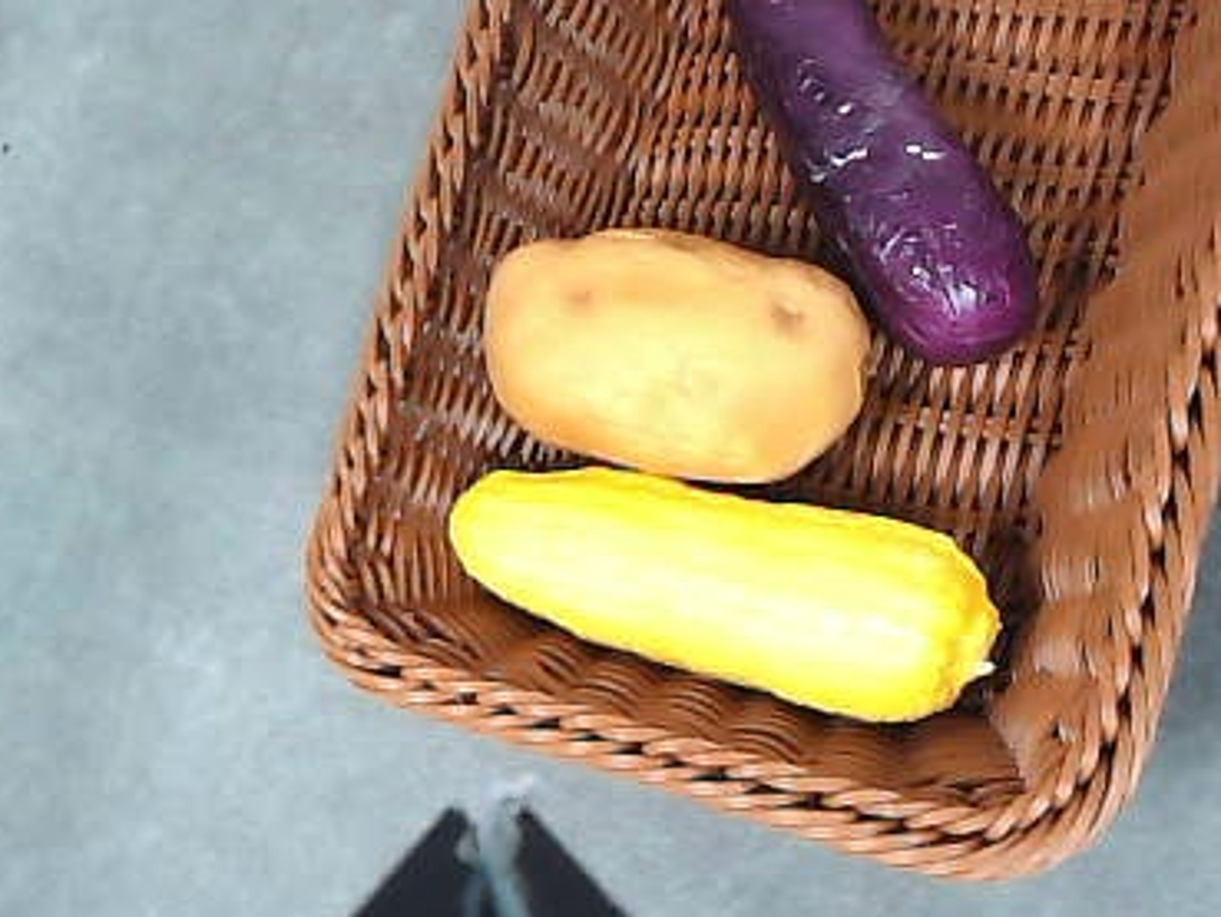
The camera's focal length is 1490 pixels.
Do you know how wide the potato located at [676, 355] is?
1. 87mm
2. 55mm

2

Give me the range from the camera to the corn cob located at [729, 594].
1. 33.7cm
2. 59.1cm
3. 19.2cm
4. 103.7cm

1

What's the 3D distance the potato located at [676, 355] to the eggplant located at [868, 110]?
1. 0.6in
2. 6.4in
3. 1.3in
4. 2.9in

4

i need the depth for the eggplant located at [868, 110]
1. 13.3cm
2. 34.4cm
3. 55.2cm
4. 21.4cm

2

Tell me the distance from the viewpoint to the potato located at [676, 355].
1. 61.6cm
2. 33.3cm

2

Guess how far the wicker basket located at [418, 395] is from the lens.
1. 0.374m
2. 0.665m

1

